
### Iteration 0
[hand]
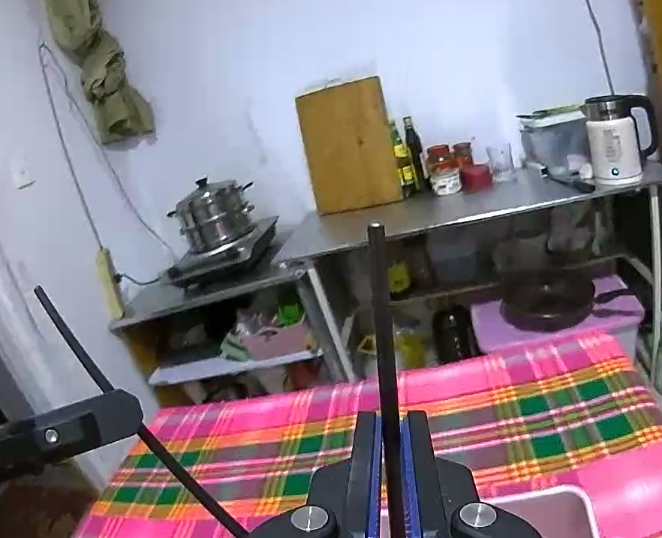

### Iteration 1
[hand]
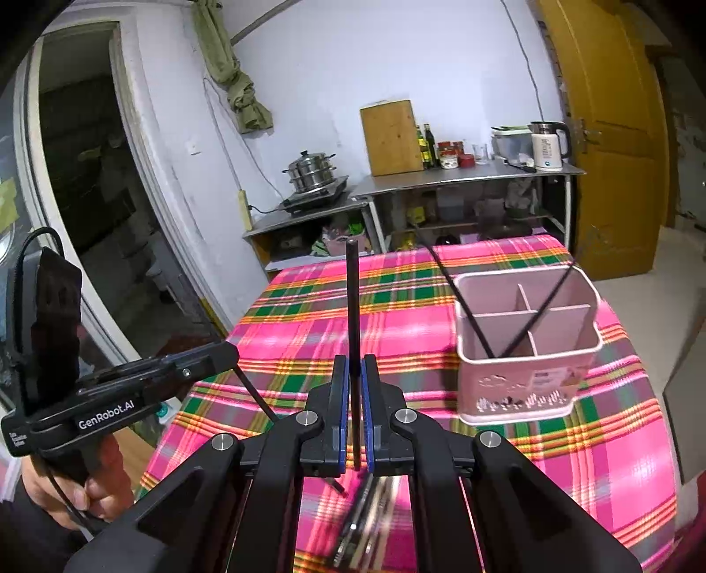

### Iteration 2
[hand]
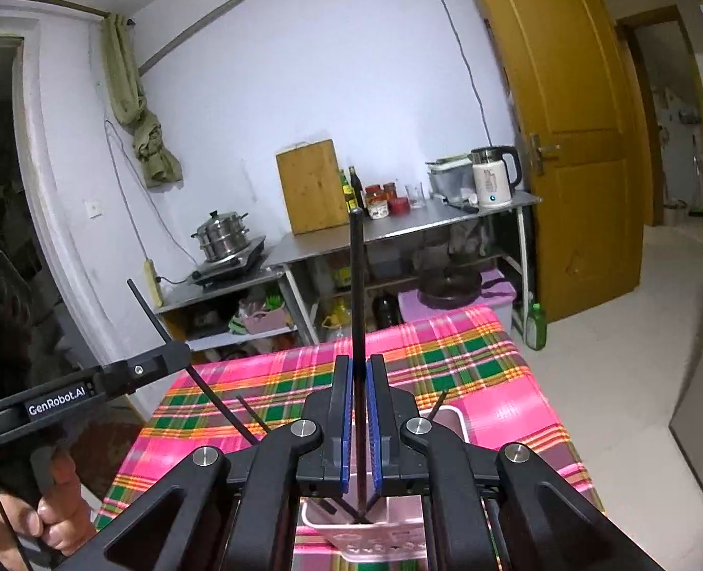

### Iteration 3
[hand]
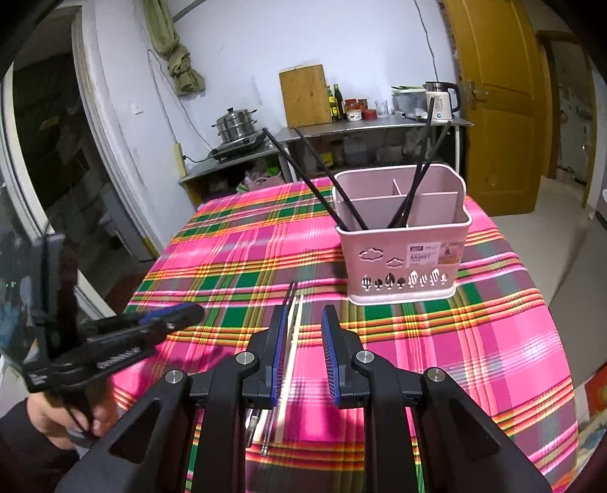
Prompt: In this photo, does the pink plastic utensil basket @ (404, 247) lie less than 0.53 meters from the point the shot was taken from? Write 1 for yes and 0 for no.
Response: 1

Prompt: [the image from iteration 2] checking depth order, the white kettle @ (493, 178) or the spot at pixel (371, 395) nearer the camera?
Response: spot at pixel (371, 395)

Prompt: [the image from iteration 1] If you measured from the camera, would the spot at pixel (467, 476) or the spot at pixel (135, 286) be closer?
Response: spot at pixel (467, 476)

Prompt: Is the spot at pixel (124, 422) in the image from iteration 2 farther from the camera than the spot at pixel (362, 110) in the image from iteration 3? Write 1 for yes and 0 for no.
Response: 1

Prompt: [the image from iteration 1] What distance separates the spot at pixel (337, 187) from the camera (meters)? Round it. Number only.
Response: 1.3

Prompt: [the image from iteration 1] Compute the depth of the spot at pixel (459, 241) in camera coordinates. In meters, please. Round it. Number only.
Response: 1.5

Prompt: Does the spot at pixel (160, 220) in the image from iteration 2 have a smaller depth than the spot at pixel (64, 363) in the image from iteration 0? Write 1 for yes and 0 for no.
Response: 0

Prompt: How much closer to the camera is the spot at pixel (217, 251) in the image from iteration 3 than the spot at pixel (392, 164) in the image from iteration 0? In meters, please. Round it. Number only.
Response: 1.1

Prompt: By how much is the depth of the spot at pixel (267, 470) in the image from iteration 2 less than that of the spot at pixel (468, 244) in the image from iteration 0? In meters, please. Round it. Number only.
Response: 1.5

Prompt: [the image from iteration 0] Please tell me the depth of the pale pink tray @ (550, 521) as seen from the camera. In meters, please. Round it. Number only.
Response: 0.2

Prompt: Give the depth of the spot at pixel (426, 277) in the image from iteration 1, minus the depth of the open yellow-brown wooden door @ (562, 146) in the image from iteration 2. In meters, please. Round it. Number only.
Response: -0.5

